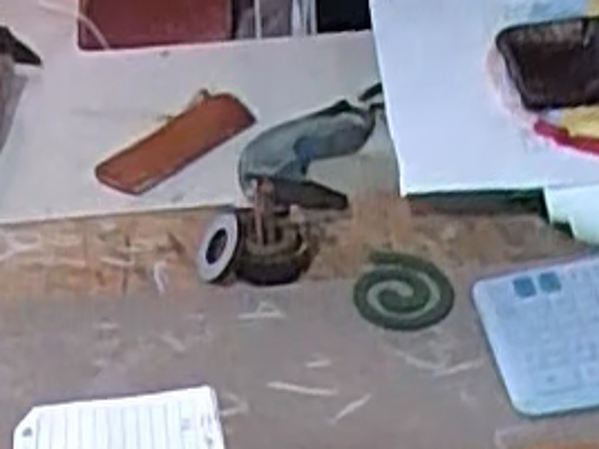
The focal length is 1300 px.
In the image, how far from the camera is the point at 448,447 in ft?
2.043

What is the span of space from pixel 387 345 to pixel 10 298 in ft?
0.695

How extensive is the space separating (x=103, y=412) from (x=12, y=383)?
54 mm

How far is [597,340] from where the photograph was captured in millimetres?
651

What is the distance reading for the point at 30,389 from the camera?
2.162ft

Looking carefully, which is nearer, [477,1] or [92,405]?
[92,405]

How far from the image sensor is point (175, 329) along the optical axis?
2.233 feet

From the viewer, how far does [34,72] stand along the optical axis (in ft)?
3.198

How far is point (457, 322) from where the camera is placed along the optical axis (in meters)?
0.689

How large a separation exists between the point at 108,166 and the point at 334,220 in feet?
0.615

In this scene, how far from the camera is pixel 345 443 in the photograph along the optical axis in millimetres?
624

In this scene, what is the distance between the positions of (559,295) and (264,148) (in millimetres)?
239

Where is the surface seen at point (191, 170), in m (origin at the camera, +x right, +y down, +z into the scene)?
(-0.072, -0.036, 0.862)

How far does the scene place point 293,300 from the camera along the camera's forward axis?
708 millimetres

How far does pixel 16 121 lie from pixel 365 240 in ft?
1.091

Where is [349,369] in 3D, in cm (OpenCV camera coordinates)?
(2.6, 7.4, 66.7)

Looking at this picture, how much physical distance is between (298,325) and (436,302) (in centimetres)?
7.5

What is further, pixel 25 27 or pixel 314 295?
pixel 25 27

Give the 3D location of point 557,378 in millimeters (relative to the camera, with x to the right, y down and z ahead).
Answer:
(126, 75, 643)

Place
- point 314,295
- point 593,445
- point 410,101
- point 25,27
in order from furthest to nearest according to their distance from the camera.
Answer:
point 25,27, point 410,101, point 314,295, point 593,445

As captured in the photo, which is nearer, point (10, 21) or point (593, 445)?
point (593, 445)

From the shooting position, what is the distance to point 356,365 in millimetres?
670

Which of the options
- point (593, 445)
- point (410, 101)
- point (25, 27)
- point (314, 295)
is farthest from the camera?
point (25, 27)
